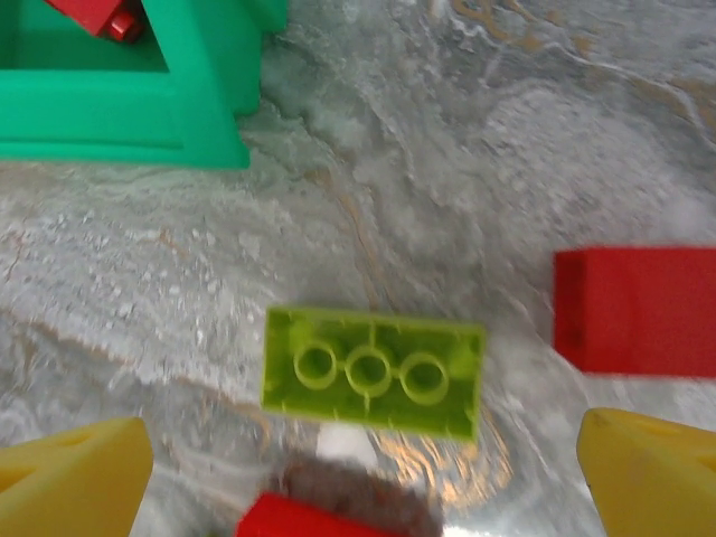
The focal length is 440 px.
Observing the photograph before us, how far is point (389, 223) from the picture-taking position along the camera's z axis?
0.15 metres

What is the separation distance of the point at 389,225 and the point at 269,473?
0.10m

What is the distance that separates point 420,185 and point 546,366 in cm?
7.0

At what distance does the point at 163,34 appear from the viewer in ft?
0.32

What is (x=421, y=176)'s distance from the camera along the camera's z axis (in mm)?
143

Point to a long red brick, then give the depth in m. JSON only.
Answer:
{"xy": [638, 308], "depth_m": 0.102}

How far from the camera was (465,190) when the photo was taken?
0.462ft

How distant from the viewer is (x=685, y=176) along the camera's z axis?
0.13m

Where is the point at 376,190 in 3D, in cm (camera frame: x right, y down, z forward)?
(0.6, -2.6, 14.6)

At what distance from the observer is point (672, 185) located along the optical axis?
12.9cm

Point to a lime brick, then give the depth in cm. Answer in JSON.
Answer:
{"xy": [373, 369], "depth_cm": 13.1}

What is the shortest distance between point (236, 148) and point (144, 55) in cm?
7.4

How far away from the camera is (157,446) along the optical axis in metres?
0.16

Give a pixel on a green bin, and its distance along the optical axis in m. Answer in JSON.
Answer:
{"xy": [168, 112], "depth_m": 0.115}

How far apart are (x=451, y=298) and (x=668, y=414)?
0.239 feet

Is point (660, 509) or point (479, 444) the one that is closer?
point (660, 509)

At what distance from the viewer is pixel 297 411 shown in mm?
129

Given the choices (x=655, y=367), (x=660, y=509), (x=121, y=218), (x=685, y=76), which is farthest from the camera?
(x=121, y=218)

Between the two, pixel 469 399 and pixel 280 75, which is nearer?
pixel 469 399

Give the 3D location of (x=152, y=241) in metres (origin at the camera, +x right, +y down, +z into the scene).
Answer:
(-0.078, -0.010, 0.163)
